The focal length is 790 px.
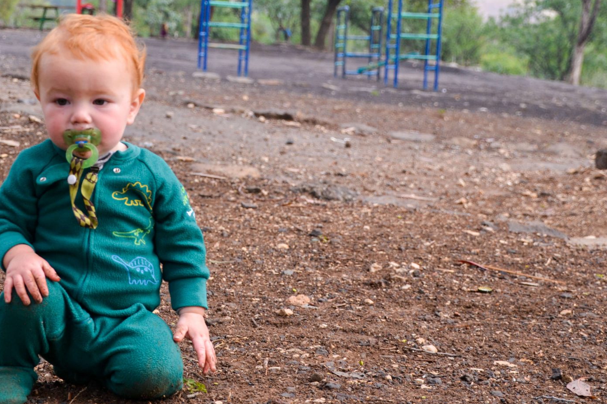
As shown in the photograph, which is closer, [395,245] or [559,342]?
[559,342]

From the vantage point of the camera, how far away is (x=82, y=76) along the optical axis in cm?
190

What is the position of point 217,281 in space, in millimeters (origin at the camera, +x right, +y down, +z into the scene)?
(-357, 333, 3284)

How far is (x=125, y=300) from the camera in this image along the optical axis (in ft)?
6.69

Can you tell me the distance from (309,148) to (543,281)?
326 cm

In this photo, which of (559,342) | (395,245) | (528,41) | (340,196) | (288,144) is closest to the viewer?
(559,342)

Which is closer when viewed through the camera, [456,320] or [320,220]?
[456,320]

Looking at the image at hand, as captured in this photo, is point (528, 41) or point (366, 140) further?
point (528, 41)

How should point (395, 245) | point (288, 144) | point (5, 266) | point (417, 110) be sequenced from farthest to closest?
point (417, 110)
point (288, 144)
point (395, 245)
point (5, 266)

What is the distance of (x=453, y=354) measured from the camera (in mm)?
2688

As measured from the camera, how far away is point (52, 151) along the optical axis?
2004 millimetres

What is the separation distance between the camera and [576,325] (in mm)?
3098

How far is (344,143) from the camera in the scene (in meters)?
7.16

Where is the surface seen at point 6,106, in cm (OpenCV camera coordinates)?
(-240, -77, 626)

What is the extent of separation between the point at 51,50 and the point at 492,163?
5752 millimetres

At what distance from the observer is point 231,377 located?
7.54 ft

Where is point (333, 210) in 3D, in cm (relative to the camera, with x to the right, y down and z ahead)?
(17, 5, 475)

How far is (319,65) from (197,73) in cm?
665

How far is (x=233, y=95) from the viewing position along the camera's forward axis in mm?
9663

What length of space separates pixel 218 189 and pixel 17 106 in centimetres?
242

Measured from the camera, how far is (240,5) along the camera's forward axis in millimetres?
12290

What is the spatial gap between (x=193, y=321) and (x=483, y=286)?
1840 millimetres

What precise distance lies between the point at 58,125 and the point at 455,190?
4272 millimetres
